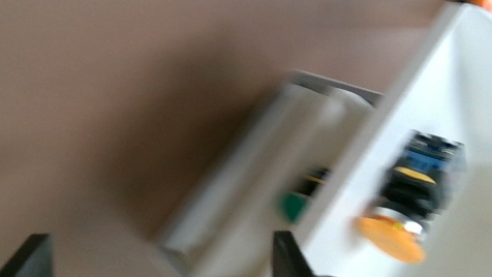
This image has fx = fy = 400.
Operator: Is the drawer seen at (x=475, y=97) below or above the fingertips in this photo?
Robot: above
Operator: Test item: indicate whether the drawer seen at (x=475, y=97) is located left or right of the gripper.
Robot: right
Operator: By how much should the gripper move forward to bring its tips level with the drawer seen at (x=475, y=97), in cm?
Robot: about 17.4 cm
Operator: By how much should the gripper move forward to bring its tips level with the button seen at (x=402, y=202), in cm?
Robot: about 11.4 cm
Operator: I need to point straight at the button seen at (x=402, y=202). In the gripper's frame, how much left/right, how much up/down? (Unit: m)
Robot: right: 0.160 m, down: 0.025 m
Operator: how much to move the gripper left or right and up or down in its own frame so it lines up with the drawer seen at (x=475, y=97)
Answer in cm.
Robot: right: 25.0 cm, up: 4.3 cm
